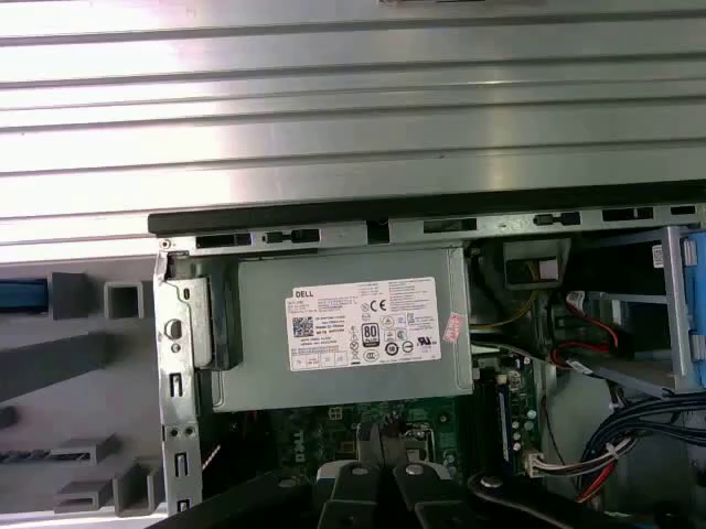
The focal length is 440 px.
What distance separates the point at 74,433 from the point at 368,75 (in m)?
0.398

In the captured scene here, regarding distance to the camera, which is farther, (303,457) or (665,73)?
(665,73)

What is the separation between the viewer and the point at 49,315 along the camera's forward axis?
1.093 feet

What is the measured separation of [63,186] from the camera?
37.7cm

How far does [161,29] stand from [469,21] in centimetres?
27.4

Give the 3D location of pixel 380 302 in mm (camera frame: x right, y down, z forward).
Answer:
(14, 17, 224)

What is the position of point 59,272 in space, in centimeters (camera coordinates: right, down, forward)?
(-23.1, 0.3, 33.9)

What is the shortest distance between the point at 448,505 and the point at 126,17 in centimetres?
45.4

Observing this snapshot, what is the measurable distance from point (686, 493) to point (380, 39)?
19.02 inches

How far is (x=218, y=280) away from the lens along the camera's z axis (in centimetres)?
21.5

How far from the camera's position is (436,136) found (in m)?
0.385

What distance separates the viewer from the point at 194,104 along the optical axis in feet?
1.249

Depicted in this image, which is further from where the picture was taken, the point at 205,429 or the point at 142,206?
the point at 142,206

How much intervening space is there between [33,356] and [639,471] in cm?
48.6

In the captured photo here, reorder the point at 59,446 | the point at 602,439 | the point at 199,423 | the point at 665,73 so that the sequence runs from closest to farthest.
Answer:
1. the point at 199,423
2. the point at 602,439
3. the point at 59,446
4. the point at 665,73

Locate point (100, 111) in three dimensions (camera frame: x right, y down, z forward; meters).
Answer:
(-0.221, -0.138, 0.379)

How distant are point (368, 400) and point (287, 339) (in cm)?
5.2

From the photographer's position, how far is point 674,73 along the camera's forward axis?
1.285 feet

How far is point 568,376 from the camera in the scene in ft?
1.243

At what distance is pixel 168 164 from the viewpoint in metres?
0.380

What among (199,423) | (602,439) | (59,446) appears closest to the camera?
(199,423)

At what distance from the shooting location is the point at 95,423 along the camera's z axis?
364mm

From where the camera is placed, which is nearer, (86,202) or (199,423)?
(199,423)
